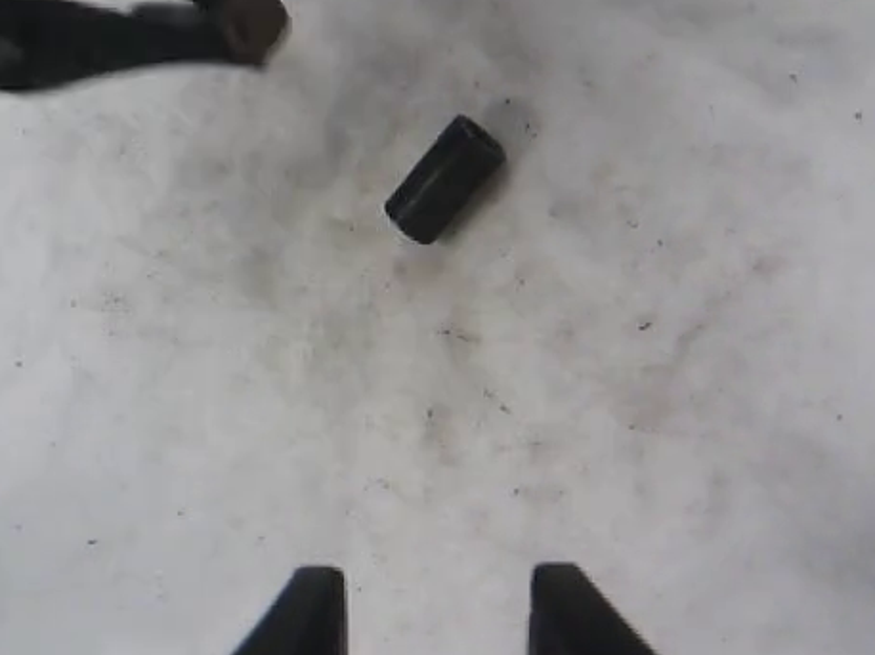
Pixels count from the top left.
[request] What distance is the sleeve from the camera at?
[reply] 25.8cm.
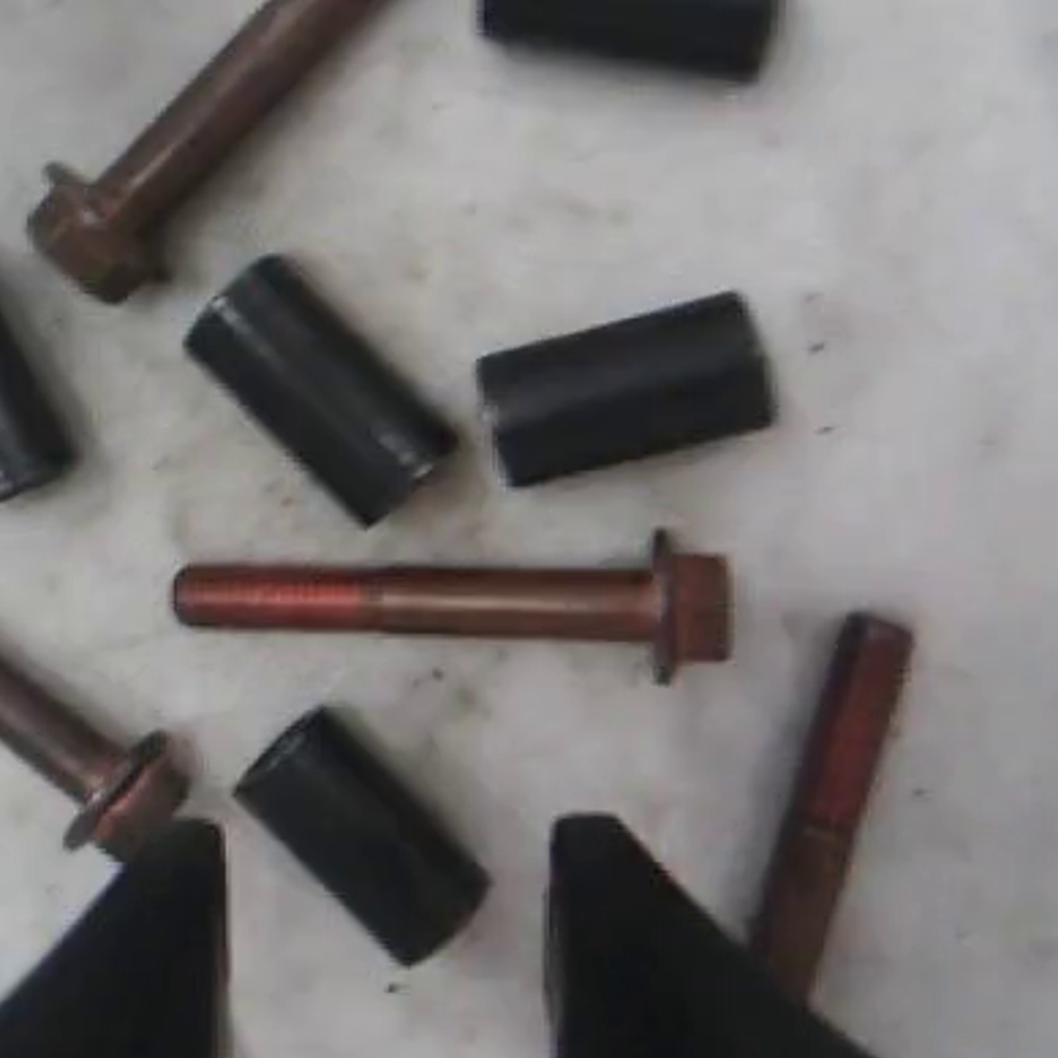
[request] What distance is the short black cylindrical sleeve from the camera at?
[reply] 17.9cm.
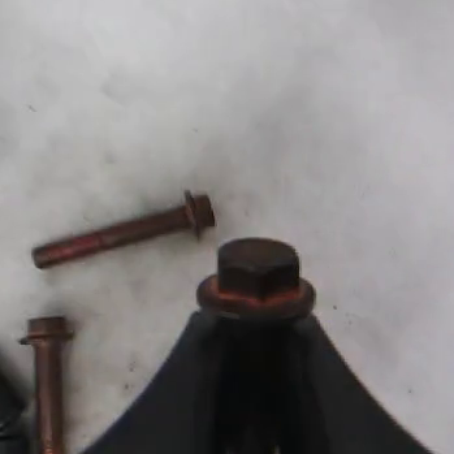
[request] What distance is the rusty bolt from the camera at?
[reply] 10.1cm.
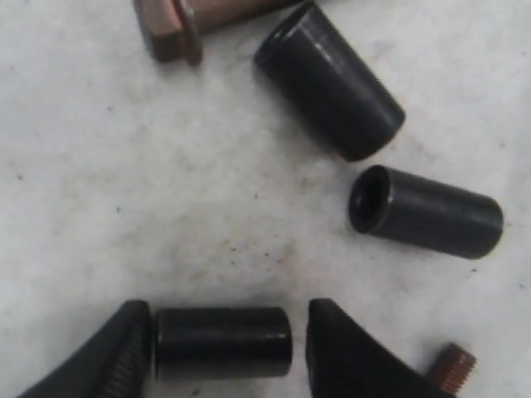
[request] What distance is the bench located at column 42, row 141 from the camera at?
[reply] 10.8cm.
